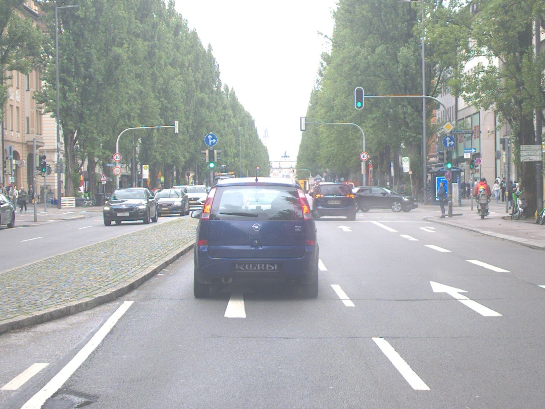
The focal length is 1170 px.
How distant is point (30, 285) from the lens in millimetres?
16132

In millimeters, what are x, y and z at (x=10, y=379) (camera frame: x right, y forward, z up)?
(-2035, 9098, -1352)

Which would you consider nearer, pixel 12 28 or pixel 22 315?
pixel 22 315

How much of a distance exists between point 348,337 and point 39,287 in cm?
563

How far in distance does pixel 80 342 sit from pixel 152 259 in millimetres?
10144

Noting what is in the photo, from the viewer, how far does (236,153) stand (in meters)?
54.6

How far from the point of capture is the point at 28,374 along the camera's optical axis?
30.9 feet

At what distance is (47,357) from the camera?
34.2 feet

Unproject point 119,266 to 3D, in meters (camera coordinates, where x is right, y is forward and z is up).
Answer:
(-2.58, 19.67, -1.03)

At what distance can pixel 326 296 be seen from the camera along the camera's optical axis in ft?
49.2

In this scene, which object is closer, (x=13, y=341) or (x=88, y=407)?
(x=88, y=407)

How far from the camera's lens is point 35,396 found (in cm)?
844

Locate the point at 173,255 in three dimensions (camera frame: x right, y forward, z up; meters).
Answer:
(-1.93, 22.66, -0.98)

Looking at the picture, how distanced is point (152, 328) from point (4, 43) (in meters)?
48.9

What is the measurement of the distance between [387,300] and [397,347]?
442 centimetres

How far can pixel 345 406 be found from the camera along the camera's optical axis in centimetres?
810

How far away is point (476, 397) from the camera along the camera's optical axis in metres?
8.49

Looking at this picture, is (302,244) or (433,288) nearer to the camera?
(302,244)

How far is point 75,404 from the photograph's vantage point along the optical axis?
26.9ft

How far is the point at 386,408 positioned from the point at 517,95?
35636mm

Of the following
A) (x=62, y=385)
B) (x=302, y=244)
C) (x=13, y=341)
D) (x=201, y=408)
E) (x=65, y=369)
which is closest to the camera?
(x=201, y=408)

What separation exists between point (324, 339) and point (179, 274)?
26.6ft

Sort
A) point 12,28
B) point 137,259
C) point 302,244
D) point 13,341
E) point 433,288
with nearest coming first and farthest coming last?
point 13,341 → point 302,244 → point 433,288 → point 137,259 → point 12,28
